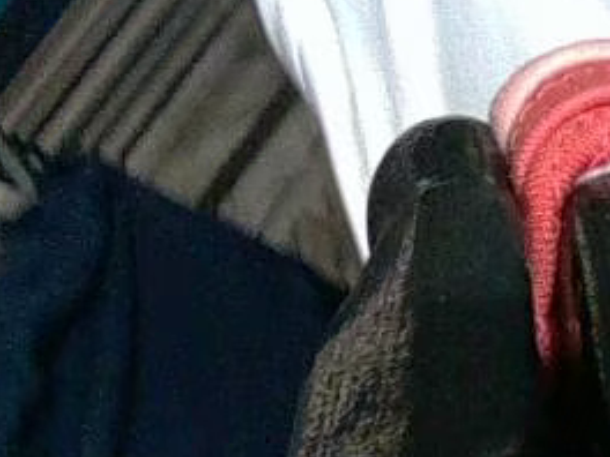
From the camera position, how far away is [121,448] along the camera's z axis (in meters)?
0.405

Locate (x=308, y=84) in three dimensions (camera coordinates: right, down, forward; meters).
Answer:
(0.002, -0.064, 0.417)

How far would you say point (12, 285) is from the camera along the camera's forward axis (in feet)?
1.371

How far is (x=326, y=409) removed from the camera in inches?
2.55

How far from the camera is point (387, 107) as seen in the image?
1.397ft

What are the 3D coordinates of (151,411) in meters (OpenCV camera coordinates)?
(-0.062, 0.076, 0.420)

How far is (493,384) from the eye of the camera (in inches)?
2.35

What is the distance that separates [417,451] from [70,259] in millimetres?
396

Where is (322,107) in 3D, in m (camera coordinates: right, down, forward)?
(0.008, -0.054, 0.416)

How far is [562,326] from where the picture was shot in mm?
73

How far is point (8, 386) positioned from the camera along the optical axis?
0.393 metres

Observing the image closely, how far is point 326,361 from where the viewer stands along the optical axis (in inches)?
2.74

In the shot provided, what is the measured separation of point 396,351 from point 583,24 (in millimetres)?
542

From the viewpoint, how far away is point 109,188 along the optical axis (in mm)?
475
